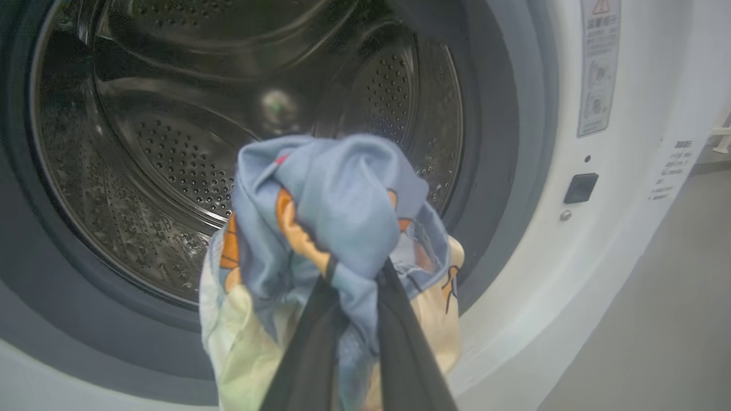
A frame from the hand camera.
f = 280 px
The range from the camera to the washing machine at x=605, y=240 is 0.203 m.
The range from the camera to the surface at x=508, y=304 is 0.230 m.
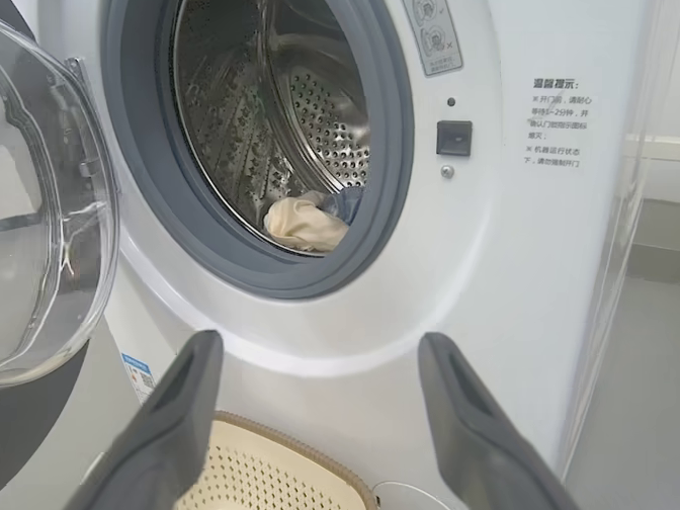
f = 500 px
The range from the camera to the small black square at x=454, y=137 is 0.336 m.
The range from the camera to the surface at x=621, y=46 is 0.258 m.
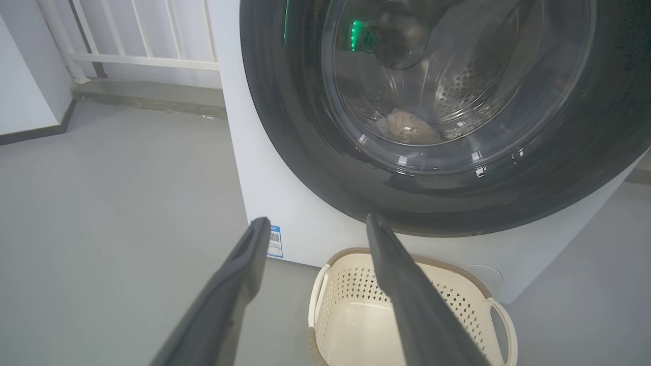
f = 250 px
The range from the camera to the machine at x=264, y=193 is 0.514 m.
The range from the camera to the surface at x=285, y=61 is 0.310 m.
